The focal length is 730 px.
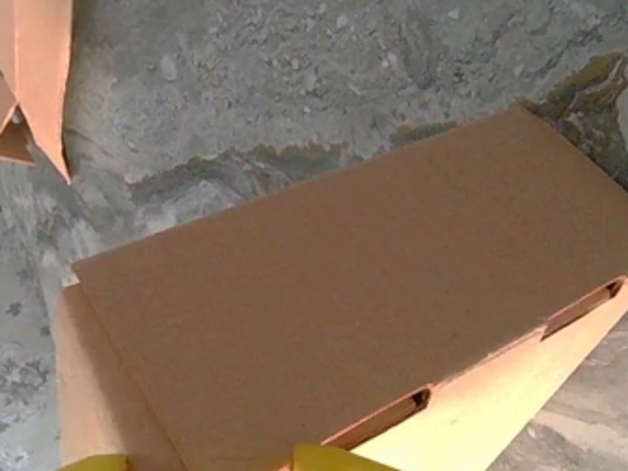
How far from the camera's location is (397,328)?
0.355ft

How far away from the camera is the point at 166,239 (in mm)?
109

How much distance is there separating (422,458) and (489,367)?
1.09 inches

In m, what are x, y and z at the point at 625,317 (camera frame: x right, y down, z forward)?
(0.062, 0.016, 0.156)

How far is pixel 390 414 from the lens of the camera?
0.102 meters

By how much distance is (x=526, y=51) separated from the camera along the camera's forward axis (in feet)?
0.494

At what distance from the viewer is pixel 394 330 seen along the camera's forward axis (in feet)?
0.354

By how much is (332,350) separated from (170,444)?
1.04 inches

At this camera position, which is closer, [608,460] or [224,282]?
[224,282]

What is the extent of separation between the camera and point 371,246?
0.385 feet

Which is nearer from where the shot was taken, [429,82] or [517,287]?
[517,287]

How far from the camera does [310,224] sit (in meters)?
0.118

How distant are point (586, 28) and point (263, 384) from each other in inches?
3.59

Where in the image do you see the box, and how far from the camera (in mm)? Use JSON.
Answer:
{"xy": [353, 304], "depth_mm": 109}

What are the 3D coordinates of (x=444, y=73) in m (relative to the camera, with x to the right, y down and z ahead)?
(0.029, -0.037, 0.169)

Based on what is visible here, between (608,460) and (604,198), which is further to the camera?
(608,460)

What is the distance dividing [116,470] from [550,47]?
0.113m

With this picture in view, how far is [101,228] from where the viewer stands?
1.258 feet
